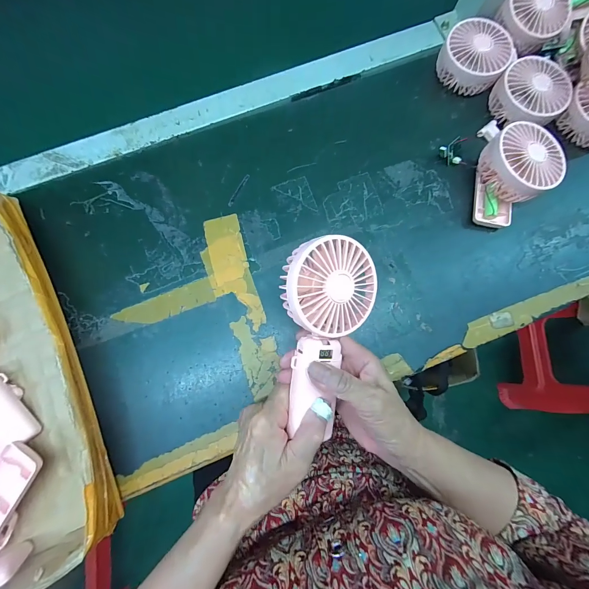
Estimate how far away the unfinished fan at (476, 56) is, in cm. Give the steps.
Edge pixels: (499, 23), (445, 86)
Physical size ≈ 11.0 cm
Size in the image = √((499 - 445)² + (86 - 23)²) = 83 px
Focal length ≈ 290 px
Distance from the camera = focal length · physical size / size in the image = 290 · 11.0 / 83 = 38.4 cm
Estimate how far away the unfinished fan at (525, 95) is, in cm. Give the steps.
Edge pixels: (490, 91), (573, 91)
Physical size ≈ 10.7 cm
Size in the image = 573 - 490 = 83 px
Distance from the camera = focal length · physical size / size in the image = 290 · 10.7 / 83 = 37.4 cm
